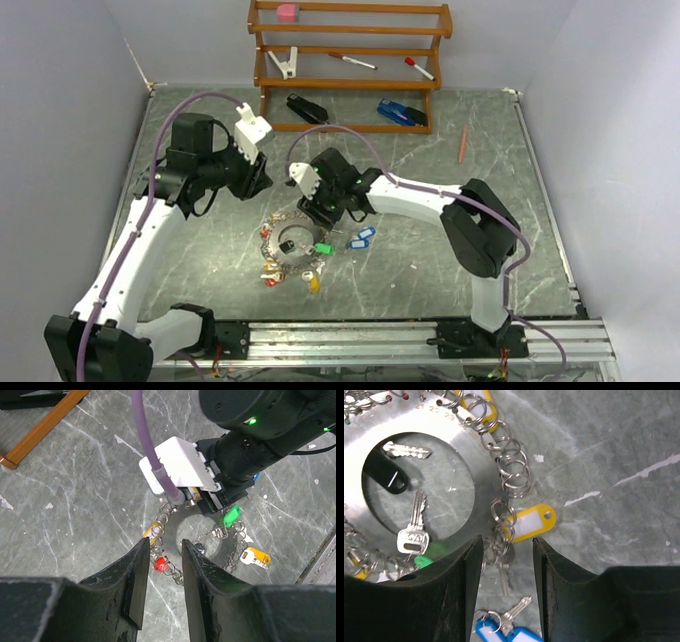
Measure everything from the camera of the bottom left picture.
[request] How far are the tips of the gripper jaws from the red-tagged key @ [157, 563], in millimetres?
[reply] The gap is 223 millimetres.
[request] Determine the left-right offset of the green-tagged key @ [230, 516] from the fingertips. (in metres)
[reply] From here, 0.108 metres to the right.
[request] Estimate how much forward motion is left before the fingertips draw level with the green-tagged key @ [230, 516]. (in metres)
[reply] About 0.155 metres.
